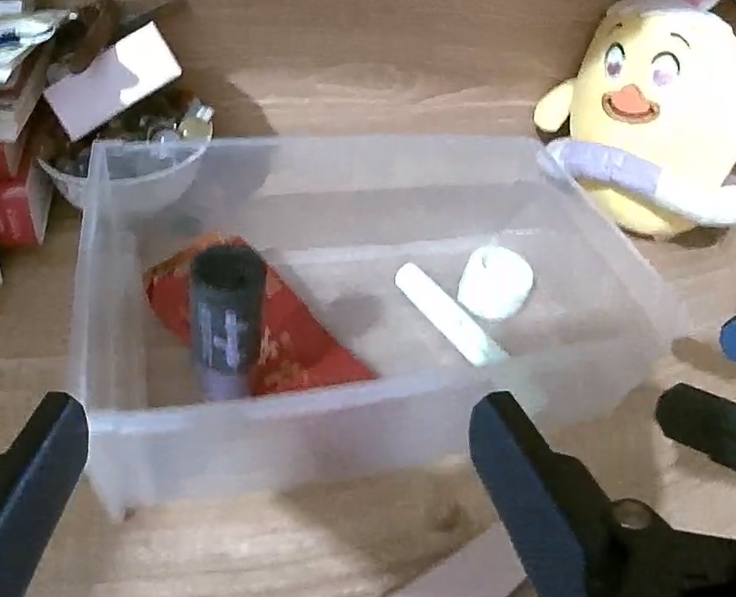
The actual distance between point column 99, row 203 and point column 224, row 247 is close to 8 cm.
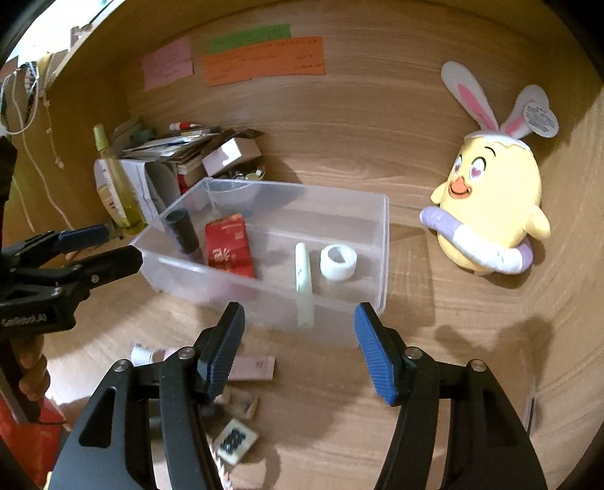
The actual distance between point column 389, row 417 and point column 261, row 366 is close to 12 cm.
